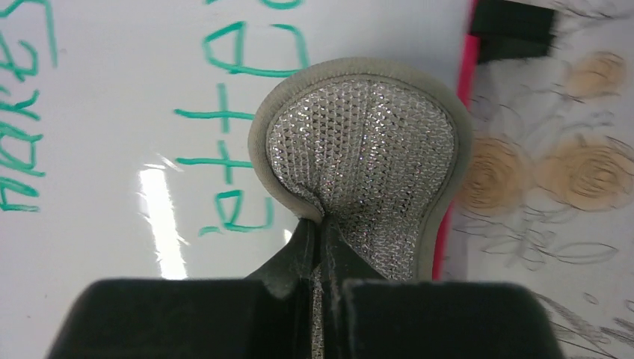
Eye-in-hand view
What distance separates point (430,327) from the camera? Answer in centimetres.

That's 3.1 cm.

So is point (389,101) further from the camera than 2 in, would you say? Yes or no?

Yes.

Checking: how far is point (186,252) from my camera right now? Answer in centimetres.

Depth: 16.0 cm.

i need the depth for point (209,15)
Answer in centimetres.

The camera is 13.5 cm from point (209,15).

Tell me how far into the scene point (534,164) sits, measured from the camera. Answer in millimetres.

It's about 144 mm away.

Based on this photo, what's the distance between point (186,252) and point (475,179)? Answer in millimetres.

Estimated: 150 mm.

